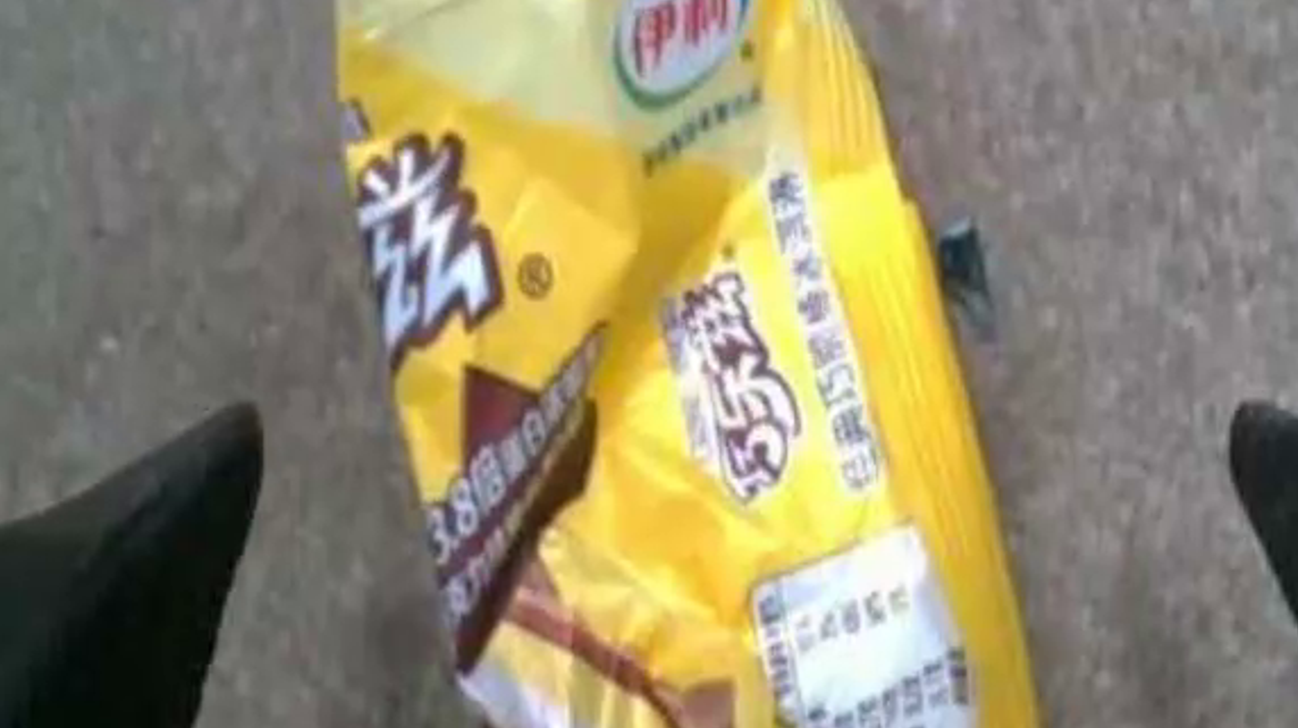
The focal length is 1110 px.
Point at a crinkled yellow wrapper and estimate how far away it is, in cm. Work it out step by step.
Pixel: (688, 522)
Endpoints: (427, 538), (976, 434)
Apparent size = √((976 − 427)² + (538 − 434)²) = 559 px
Physical size ≈ 7.2 cm
Depth = focal length × physical size ÷ apparent size = 1110 × 7.2 ÷ 559 = 14.3 cm
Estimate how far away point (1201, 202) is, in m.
0.166
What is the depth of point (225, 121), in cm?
17.3
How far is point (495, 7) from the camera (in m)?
0.138
